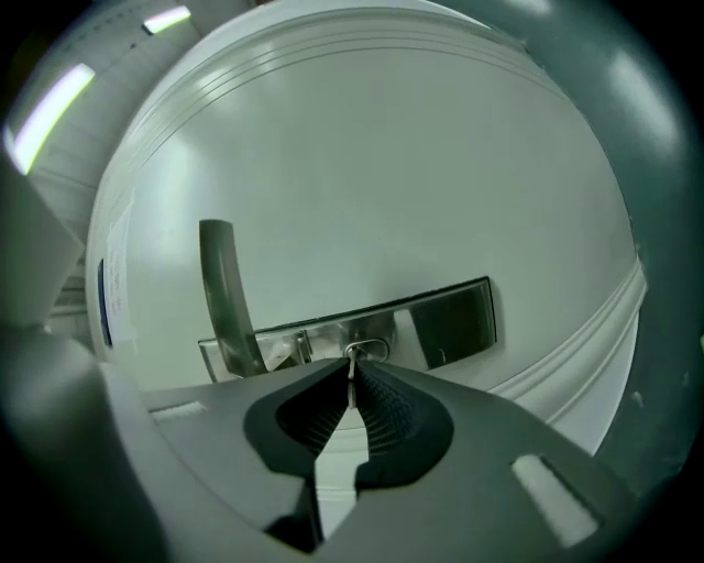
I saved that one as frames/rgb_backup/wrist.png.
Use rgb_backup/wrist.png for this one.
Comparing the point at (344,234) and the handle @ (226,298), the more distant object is the point at (344,234).
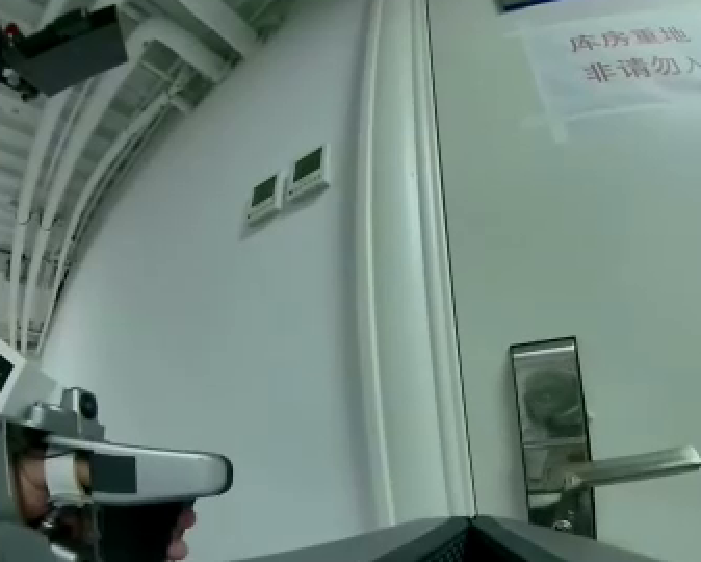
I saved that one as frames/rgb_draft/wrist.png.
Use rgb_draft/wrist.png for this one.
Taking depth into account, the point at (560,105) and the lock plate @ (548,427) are 40.1cm apart.
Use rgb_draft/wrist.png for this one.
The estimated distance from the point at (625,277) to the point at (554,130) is 21.1cm.
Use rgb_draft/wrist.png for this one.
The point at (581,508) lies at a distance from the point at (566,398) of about 11.6cm.
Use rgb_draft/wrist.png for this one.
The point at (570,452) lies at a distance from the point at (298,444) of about 36.7cm.
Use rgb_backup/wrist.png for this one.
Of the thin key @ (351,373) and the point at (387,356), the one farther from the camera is the point at (387,356).
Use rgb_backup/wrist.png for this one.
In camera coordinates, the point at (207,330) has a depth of 15.2cm.
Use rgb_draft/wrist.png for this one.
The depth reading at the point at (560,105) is 33.8cm.
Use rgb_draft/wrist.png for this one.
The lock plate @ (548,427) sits 23.4cm from the camera.
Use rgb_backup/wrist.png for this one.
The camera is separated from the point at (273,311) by 15.1cm.
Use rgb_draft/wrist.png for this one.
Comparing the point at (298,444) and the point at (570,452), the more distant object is the point at (298,444).
